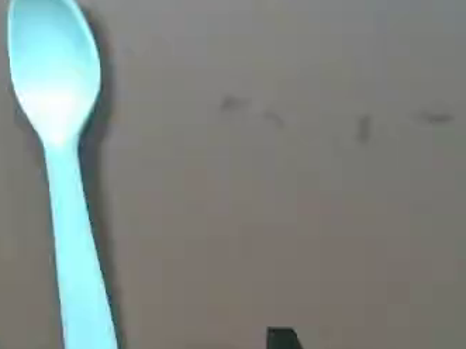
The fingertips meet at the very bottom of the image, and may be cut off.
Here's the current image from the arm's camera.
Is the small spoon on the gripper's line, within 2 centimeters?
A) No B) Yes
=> A
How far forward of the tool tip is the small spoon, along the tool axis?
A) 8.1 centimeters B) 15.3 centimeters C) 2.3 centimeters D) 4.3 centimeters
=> D
